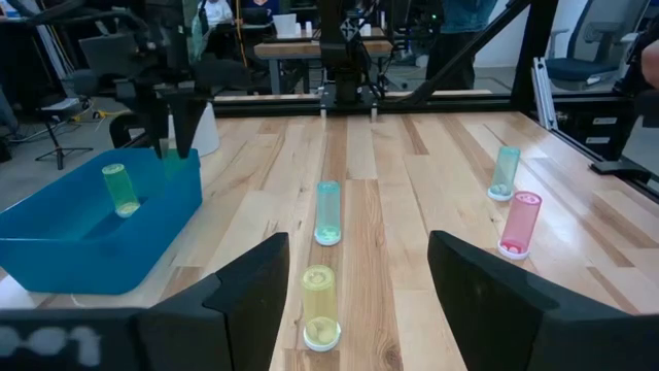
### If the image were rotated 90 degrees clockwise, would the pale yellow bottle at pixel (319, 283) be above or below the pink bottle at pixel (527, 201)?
above

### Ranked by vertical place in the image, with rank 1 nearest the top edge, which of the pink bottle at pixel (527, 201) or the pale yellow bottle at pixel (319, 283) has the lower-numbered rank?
the pink bottle

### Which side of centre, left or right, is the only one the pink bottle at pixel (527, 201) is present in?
right

